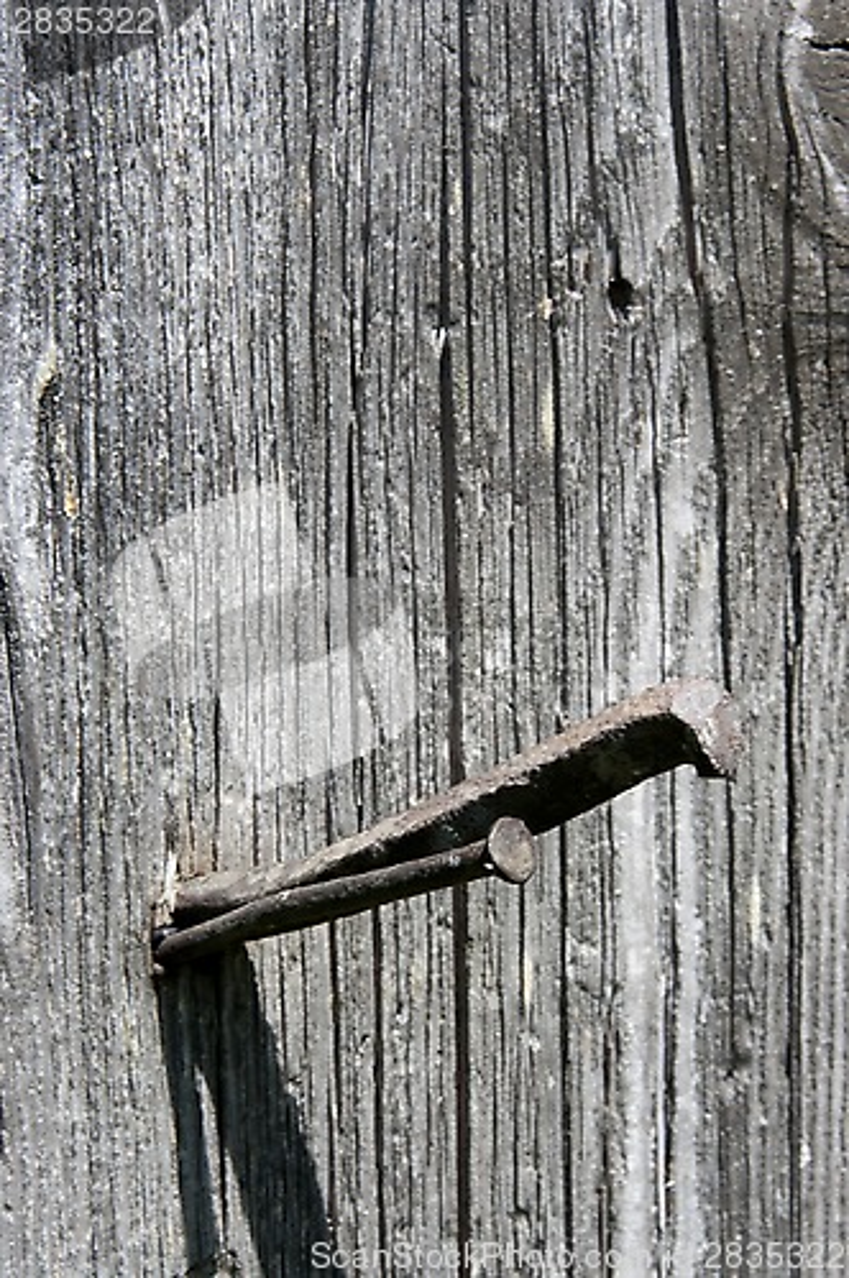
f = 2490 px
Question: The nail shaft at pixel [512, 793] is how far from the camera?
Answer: Maybe 11.7 inches.

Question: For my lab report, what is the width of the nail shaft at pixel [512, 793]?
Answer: Around 0.3 inches across.

